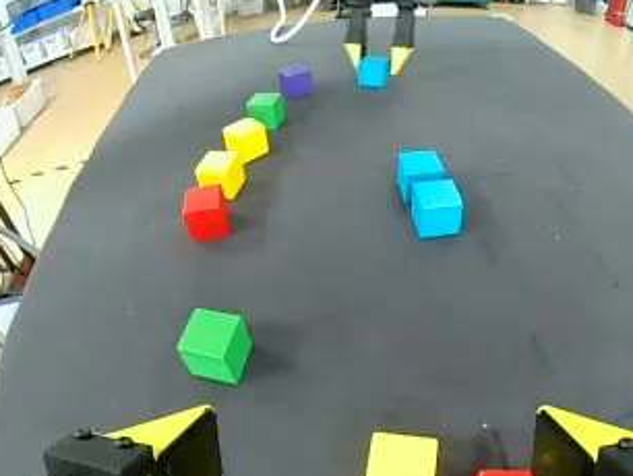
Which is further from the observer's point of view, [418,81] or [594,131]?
[418,81]

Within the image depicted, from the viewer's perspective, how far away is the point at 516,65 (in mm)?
548

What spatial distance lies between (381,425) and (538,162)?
28.9 centimetres

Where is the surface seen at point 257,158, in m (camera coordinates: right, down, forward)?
(-0.057, -0.076, 0.413)

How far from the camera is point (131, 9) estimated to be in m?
3.416

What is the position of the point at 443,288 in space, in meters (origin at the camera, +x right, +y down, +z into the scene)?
(0.082, 0.033, 0.275)

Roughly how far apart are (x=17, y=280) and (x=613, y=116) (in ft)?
5.785

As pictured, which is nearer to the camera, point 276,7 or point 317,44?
point 317,44

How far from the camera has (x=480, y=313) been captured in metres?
0.257

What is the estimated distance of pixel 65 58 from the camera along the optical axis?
3.791m

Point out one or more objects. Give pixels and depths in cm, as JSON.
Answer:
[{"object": "yellow cube", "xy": [402, 472], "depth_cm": 16.6}]

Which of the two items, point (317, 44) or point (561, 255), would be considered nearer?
point (561, 255)

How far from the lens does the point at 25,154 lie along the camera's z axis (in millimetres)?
2284

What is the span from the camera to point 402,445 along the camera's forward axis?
17.5 centimetres

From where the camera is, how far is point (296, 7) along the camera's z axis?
146.37 inches

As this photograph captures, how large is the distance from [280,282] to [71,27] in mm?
4629

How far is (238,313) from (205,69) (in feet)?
1.561

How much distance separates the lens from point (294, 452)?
8.20 inches
